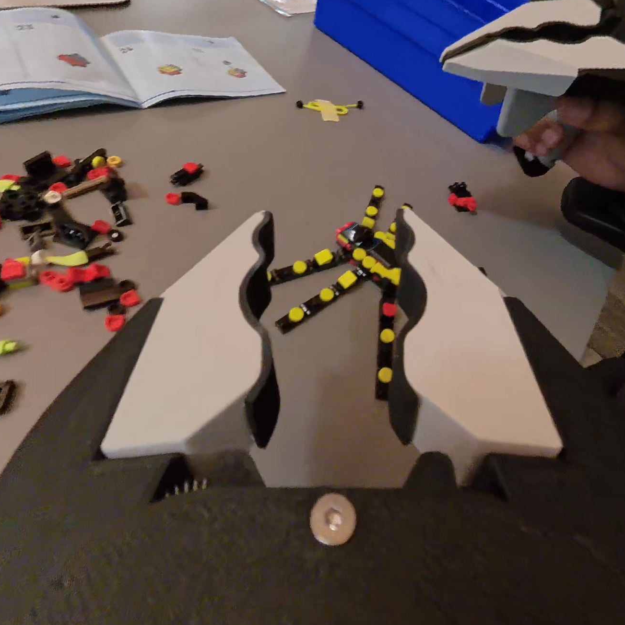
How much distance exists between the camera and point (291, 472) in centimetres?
18.9

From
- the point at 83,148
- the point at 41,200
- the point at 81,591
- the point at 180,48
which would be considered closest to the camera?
the point at 81,591

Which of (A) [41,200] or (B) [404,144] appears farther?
(B) [404,144]

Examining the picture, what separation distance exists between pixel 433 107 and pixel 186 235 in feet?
1.068

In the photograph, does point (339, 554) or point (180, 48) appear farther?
point (180, 48)

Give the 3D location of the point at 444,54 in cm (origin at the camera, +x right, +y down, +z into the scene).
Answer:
(6.8, -13.3, 17.7)

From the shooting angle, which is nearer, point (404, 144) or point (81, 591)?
point (81, 591)

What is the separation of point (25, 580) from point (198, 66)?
38.0 cm

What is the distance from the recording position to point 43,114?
0.863ft

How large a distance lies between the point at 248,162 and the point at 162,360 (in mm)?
243

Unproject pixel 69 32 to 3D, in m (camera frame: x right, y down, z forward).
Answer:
(-0.186, -0.215, 0.281)

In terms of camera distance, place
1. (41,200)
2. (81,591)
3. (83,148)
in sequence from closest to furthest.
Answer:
(81,591) < (41,200) < (83,148)

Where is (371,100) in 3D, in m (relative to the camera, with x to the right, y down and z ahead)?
(0.063, -0.229, 0.382)

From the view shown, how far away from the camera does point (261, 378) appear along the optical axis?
0.077 meters

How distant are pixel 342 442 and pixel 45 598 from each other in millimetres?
159

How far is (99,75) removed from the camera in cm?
27.6

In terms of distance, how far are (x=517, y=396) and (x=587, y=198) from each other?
295 millimetres

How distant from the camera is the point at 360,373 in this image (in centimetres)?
22.1

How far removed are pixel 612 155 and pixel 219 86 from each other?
31.3 centimetres

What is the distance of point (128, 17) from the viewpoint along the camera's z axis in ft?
1.153

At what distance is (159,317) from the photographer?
0.091 metres

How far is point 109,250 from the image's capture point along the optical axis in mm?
220

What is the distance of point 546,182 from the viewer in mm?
382
